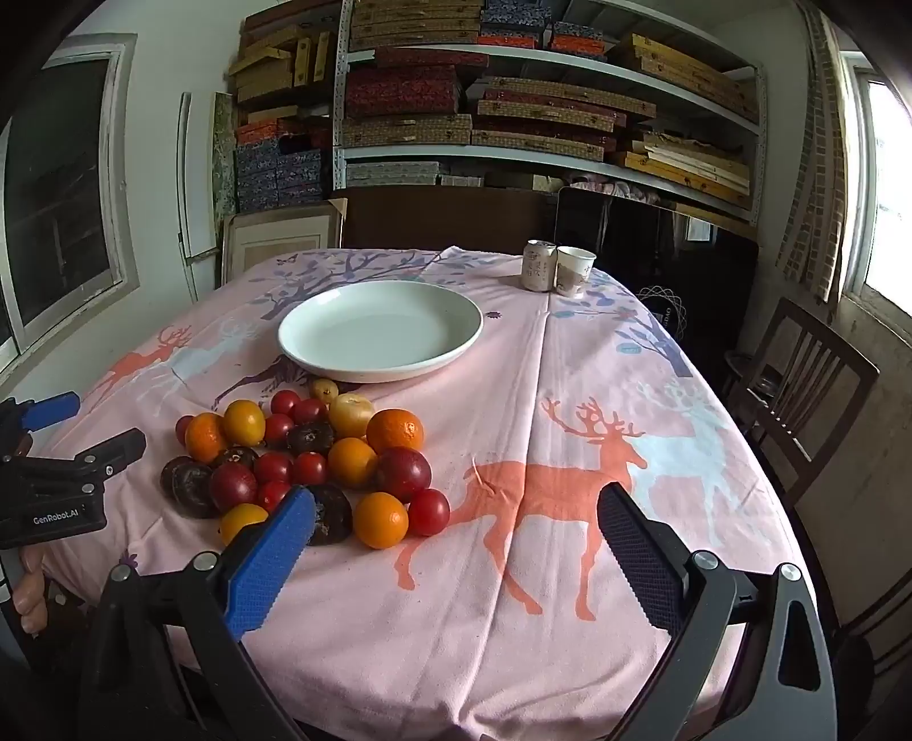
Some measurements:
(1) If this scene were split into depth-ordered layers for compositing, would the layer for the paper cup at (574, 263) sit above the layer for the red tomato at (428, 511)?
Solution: No.
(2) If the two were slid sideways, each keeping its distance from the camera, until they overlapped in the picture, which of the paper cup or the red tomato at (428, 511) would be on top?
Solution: The red tomato.
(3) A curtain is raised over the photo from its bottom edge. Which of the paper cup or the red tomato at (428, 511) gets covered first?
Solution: The red tomato.
